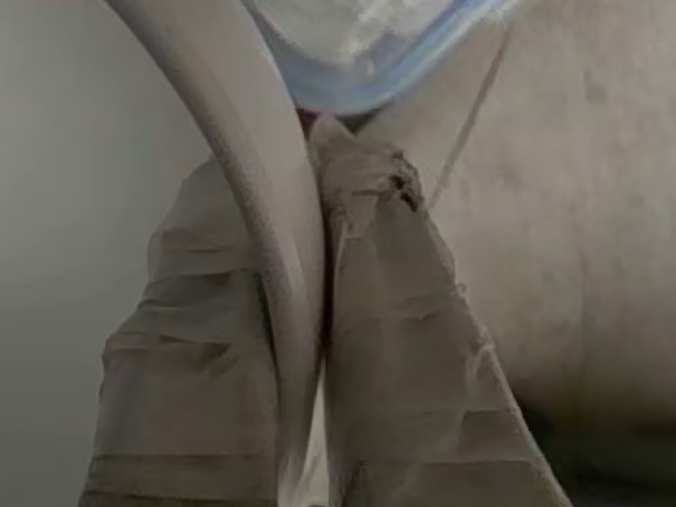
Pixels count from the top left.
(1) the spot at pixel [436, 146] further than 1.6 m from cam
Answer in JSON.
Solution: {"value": false}
